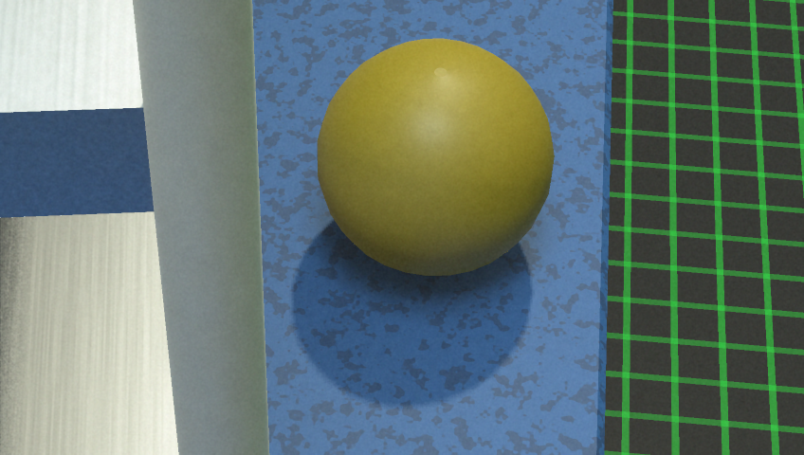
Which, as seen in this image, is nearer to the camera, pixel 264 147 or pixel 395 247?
pixel 395 247

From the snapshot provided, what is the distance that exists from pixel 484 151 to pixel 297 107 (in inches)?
3.55

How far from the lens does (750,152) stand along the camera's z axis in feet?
5.375

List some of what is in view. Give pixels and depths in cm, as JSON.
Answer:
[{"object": "ball", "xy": [435, 157], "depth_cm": 42.3}]

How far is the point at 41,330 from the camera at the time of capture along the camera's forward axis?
42.9cm

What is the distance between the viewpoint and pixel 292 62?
0.513 meters

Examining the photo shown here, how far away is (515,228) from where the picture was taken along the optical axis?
439 mm

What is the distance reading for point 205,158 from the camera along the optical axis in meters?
0.201

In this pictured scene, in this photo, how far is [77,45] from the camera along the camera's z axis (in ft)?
0.685

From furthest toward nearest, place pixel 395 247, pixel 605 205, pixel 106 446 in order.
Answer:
pixel 605 205
pixel 395 247
pixel 106 446

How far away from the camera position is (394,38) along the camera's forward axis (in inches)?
20.49

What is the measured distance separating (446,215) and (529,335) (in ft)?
0.144

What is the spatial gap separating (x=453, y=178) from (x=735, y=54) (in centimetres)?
133.5

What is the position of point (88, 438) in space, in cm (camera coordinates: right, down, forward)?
(-6.8, 4.6, 40.9)

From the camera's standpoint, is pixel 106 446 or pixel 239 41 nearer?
pixel 239 41

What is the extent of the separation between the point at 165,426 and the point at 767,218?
1.230 meters

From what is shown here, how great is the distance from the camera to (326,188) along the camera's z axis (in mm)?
443

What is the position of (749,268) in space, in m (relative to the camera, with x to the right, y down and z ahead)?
(0.286, 0.034, 1.551)
